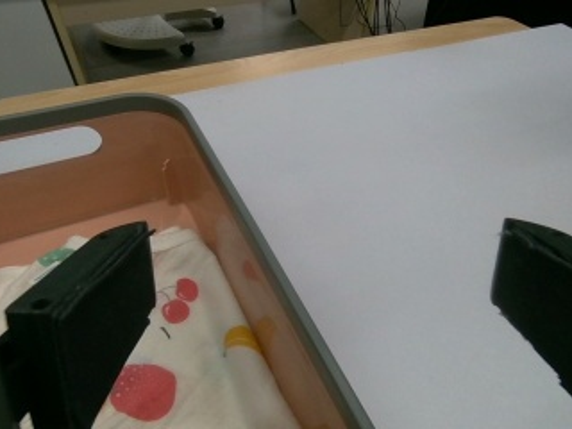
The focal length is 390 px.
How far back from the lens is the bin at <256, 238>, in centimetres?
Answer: 17.2 centimeters.
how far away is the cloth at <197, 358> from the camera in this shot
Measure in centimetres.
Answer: 20.7 centimeters.
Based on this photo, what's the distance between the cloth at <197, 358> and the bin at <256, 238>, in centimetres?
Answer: 8.2 centimeters.
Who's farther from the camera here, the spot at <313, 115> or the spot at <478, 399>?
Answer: The spot at <313, 115>.
